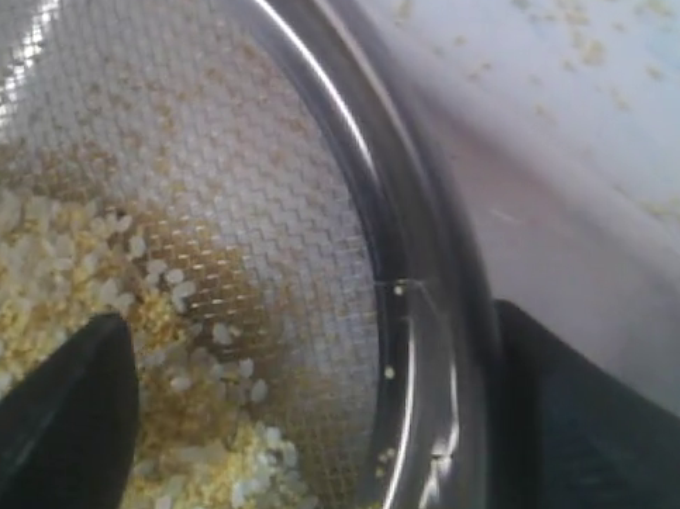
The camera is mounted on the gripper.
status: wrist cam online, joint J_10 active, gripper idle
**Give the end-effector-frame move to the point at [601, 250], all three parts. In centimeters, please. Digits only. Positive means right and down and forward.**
(+5.5, -1.8, +1.2)

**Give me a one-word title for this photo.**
Sieve

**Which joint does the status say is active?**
Joint J_10

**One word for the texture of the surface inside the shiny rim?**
Mesh

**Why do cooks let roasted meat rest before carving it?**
Resting lets the juices settle back into the meat so less runs out when it's cut.

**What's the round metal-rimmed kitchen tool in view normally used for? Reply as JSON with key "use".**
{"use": "straining or sifting food"}

